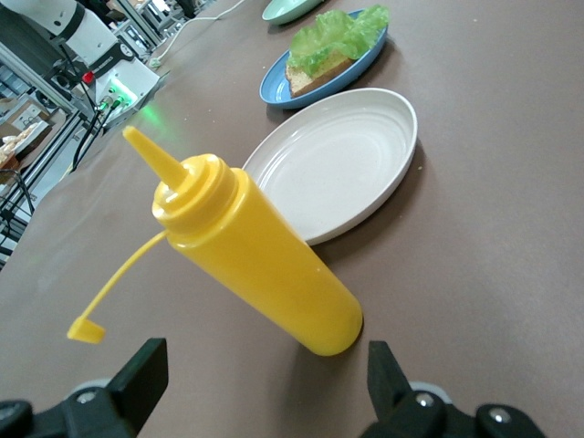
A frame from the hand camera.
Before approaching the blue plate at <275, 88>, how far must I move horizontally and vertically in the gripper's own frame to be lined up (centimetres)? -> Left 1.4 cm, up 21.2 cm
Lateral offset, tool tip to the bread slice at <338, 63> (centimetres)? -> Right 6.9 cm
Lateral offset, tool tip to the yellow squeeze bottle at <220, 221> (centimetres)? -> Left 1.9 cm
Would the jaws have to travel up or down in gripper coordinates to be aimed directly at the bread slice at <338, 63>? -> Up
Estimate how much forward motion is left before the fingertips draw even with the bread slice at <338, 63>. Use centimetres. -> Approx. 30.9 cm
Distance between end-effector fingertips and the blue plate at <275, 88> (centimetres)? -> Approx. 44.1 cm
